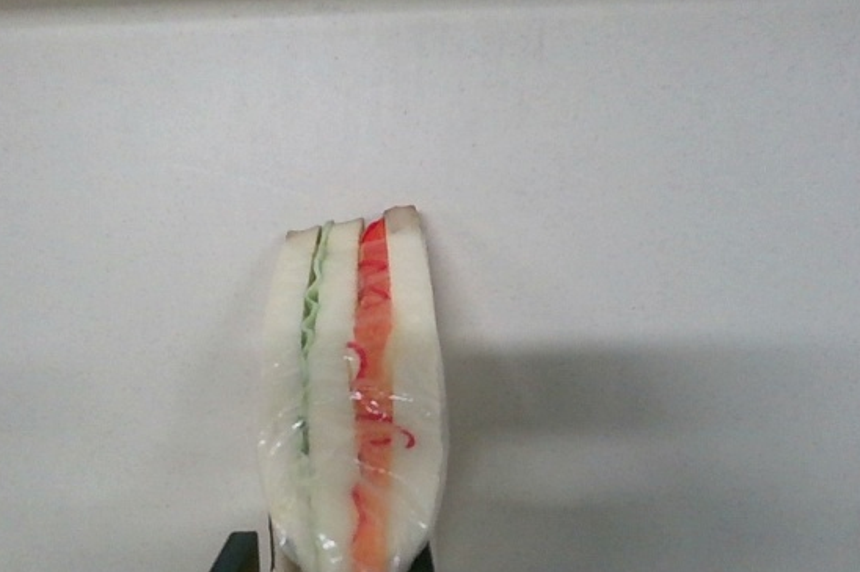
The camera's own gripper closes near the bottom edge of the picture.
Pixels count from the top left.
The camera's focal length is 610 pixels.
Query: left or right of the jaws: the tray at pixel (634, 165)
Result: right
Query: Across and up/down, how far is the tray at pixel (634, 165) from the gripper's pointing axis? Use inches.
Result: right: 3.8; up: 4.4
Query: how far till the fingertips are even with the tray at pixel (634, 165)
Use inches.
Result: 2.2
